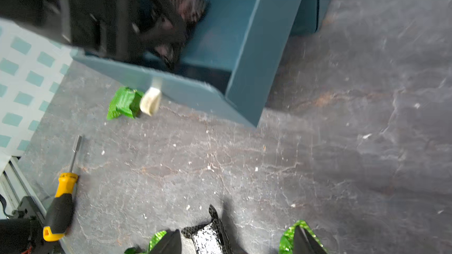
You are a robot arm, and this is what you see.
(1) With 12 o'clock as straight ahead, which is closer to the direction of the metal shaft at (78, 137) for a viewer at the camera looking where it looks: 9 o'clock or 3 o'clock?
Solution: 9 o'clock
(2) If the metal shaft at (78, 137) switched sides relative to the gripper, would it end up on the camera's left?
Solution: no
